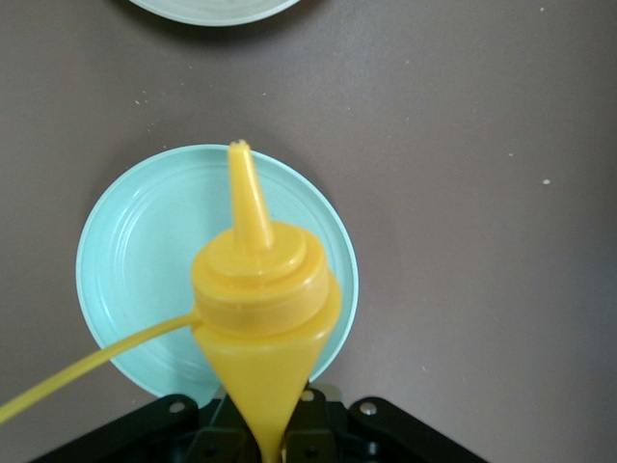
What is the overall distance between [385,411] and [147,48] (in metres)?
0.266

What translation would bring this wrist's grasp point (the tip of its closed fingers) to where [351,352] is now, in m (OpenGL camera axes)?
(0.044, -0.038, -0.142)

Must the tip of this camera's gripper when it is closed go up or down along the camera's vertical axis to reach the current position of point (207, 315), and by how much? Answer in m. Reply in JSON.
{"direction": "up", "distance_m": 0.038}

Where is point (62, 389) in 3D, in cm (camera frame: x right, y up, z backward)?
(-20.7, -13.0, -30.7)

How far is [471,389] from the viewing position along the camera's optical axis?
0.316m

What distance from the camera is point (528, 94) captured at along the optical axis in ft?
0.870

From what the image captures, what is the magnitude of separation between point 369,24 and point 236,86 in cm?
10.1

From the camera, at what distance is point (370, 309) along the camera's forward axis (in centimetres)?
29.8

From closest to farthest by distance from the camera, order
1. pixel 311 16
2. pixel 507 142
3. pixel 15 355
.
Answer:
pixel 311 16 → pixel 507 142 → pixel 15 355

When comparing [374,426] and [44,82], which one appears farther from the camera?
[44,82]

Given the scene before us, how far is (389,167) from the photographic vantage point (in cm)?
27.4

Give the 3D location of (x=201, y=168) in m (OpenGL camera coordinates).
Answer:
(-0.075, 0.044, -0.255)

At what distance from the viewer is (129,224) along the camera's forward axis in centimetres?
26.7

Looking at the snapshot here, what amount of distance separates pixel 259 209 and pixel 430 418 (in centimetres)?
29.9

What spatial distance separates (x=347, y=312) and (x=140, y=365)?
16.2cm

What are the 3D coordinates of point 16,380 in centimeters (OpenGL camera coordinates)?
(-24.3, -12.1, -30.5)

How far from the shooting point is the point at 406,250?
28.8cm

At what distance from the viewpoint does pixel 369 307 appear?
0.298 m

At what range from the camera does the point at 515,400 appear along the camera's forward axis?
0.319m

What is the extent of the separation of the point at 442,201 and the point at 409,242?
4.0 centimetres

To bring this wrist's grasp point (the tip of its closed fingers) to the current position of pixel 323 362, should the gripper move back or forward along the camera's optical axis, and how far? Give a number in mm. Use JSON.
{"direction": "forward", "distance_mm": 112}

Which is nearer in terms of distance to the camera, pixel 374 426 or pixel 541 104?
pixel 374 426

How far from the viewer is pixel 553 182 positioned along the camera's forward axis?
279 mm

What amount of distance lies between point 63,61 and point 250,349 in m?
0.265

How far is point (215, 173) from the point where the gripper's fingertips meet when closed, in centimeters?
14.9

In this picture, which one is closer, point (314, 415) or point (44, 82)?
point (314, 415)

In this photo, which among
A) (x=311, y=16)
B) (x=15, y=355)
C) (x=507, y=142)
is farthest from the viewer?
(x=15, y=355)
